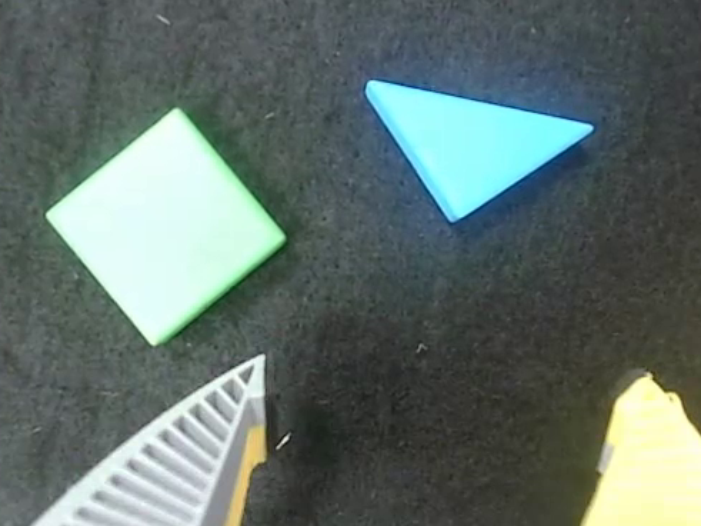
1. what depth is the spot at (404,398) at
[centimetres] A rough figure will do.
That's 14 centimetres.
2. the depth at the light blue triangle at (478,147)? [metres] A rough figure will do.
Roughly 0.14 metres from the viewpoint.
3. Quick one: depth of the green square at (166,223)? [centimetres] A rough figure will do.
I'd say 13 centimetres.
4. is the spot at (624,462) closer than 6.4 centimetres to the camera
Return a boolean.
false
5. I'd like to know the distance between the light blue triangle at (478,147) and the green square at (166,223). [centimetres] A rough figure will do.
Around 7 centimetres, point to point.
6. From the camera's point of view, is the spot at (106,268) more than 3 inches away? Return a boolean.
true
